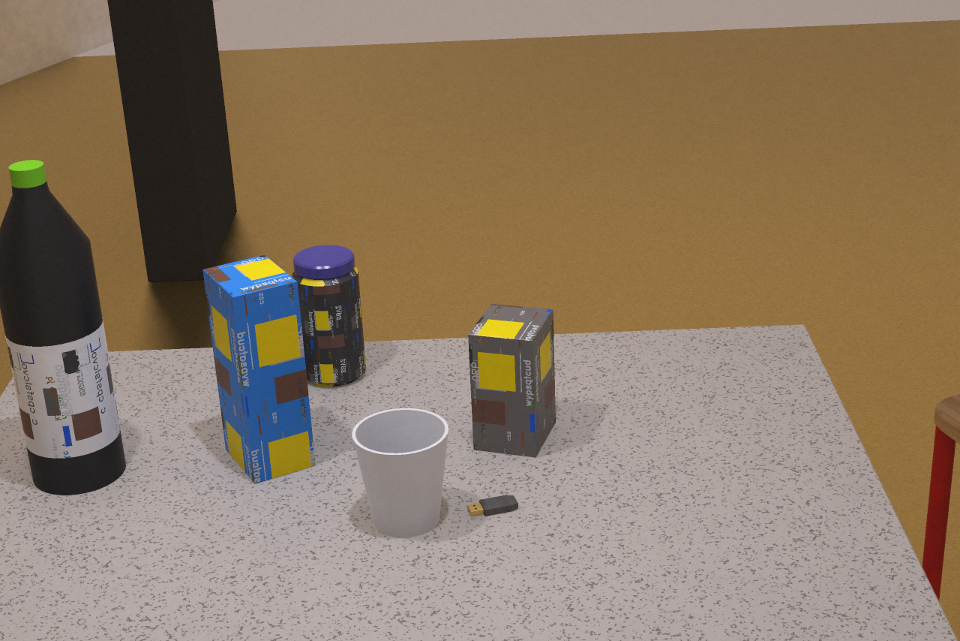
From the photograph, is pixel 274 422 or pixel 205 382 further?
pixel 205 382

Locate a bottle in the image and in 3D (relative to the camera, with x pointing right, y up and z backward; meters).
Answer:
(57, 341), at (-0.380, -0.019, -1.339)

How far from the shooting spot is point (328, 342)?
1558 millimetres

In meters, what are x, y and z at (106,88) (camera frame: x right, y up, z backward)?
(-1.360, 0.846, -5.432)

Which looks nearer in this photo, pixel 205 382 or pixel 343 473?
pixel 343 473

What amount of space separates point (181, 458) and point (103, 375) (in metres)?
0.12

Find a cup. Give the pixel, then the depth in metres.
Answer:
[403, 476], 1.276 metres

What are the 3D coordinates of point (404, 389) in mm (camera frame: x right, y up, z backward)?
(-80, -72, -1574)

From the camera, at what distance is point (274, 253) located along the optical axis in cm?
387.8

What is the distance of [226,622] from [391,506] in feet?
0.58

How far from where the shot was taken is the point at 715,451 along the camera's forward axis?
1.43m

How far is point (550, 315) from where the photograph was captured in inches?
56.49

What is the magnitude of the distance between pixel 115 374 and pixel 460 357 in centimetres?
37.8

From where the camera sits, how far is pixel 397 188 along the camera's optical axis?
430.4 cm

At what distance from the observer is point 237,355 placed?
53.44 inches

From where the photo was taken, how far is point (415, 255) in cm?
382.3

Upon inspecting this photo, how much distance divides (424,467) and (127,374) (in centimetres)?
49.5

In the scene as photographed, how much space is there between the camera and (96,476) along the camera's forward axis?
140.5 centimetres

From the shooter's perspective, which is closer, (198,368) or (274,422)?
(274,422)
